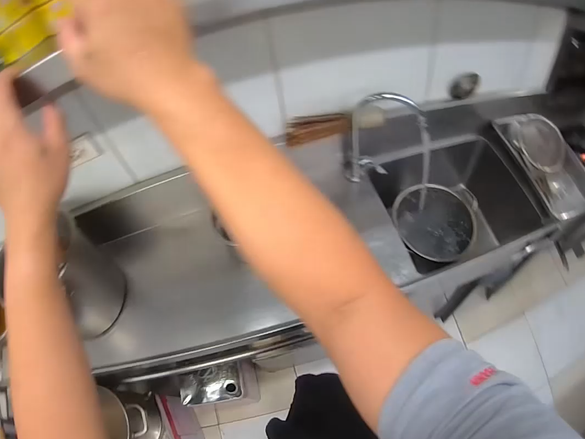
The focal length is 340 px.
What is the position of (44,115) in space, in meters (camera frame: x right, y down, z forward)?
(-0.240, -0.108, 0.255)

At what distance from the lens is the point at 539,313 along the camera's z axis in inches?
50.92

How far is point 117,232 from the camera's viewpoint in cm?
101.2

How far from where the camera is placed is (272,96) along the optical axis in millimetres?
723

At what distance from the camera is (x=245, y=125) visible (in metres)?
0.254

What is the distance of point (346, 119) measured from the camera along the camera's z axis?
0.783 meters

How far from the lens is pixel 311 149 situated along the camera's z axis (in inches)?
33.59

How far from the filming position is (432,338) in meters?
0.242

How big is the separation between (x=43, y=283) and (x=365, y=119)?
0.717m

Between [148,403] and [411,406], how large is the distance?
1.158m

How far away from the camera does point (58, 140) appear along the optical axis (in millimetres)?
254

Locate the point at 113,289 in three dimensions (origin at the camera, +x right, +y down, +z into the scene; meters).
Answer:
(-0.443, 0.171, 0.738)

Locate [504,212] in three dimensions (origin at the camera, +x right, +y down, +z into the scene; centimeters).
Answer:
(147.5, -7.3, 200.9)

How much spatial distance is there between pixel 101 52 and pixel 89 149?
0.551 m

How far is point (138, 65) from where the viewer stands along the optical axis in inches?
8.32
